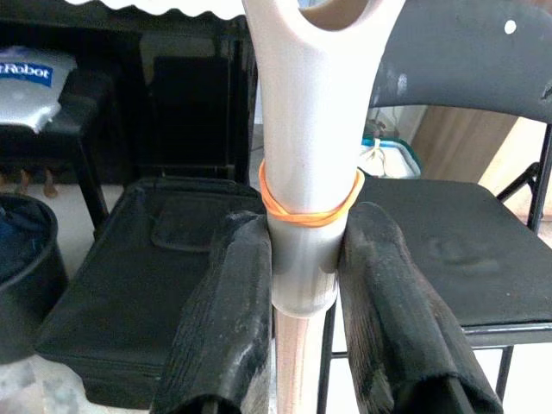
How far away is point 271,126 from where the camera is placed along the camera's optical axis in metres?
0.071

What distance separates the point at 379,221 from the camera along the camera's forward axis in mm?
85

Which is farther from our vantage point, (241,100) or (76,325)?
(241,100)

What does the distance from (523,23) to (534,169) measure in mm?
284

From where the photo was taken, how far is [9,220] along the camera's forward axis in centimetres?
70.9

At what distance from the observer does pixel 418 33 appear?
1.918 feet

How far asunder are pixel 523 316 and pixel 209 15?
2.279ft

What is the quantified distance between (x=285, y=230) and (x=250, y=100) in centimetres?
85.6

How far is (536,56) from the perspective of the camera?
633mm

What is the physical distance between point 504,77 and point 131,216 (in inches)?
31.60

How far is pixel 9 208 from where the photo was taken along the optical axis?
0.733m

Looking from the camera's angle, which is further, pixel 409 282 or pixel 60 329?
pixel 60 329

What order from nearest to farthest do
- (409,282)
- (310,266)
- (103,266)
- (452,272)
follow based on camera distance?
(409,282) < (310,266) < (452,272) < (103,266)

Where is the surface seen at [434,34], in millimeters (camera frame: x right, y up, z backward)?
(258, 284, -591)

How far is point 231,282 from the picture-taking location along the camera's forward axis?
2.59 inches

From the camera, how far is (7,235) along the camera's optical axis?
68.3cm

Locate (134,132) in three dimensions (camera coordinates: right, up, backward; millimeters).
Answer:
(-380, 189, -922)

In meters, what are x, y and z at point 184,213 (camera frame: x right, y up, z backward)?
(-0.225, -0.021, -0.826)

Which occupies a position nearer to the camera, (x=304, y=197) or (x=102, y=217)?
(x=304, y=197)

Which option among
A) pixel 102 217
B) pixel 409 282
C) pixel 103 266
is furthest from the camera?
pixel 102 217

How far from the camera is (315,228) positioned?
8.1cm

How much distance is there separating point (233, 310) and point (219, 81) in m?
0.885

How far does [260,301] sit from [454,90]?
0.674m
